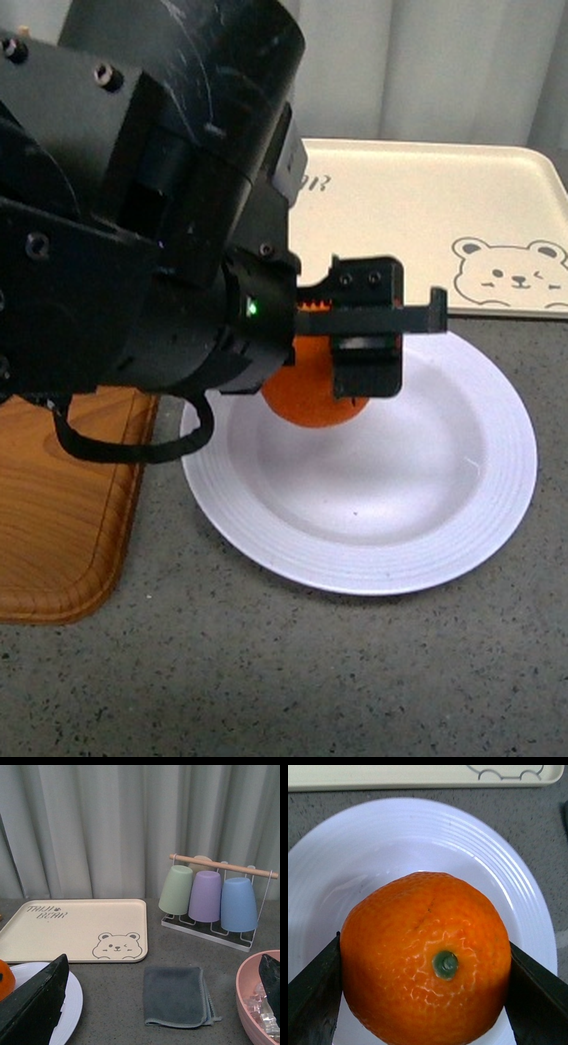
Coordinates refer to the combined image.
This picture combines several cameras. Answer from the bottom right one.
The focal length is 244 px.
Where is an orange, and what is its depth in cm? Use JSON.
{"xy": [424, 959], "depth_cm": 7.3}
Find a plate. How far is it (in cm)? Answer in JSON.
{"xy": [378, 857], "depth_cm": 17.3}
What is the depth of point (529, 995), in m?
0.077
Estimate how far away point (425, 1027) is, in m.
0.073
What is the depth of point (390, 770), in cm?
21.6
